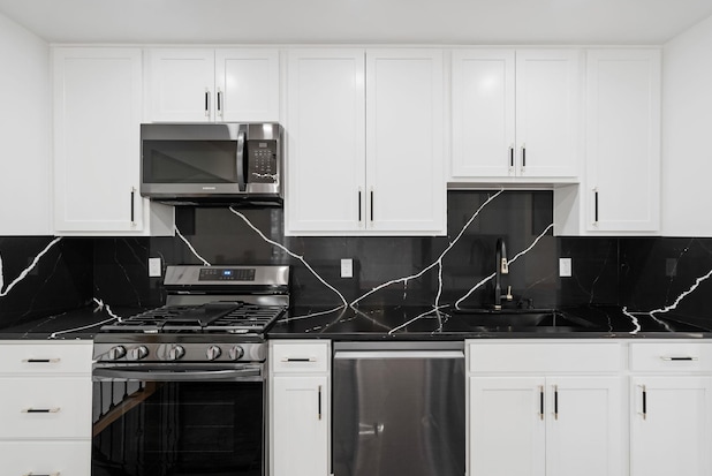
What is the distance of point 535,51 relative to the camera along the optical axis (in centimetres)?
251

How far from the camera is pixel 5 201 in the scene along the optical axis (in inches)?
88.4

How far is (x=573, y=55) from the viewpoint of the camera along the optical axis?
8.20 ft

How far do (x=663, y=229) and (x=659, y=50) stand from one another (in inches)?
38.6

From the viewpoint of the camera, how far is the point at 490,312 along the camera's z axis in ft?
8.89

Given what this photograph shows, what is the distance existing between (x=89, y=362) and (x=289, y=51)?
186cm

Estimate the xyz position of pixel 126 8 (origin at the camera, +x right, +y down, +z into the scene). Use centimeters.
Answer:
(-107, -107, 216)

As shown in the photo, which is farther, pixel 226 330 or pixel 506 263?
pixel 506 263

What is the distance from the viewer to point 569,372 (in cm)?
219

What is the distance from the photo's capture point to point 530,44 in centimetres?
251

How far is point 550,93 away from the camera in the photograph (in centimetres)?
250

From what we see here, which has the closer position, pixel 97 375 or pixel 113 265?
pixel 97 375

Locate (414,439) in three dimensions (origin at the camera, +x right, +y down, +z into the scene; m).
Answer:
(0.27, 0.93, 2.15)

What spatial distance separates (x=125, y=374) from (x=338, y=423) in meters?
0.99

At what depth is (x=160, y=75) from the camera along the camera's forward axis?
8.21 feet

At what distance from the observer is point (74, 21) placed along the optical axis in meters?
2.29

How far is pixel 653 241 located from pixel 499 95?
121 centimetres

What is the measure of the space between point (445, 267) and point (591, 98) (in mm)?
1250

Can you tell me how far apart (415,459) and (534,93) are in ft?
6.45

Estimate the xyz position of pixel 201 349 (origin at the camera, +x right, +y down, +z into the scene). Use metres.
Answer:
(-0.70, 0.51, 2.12)
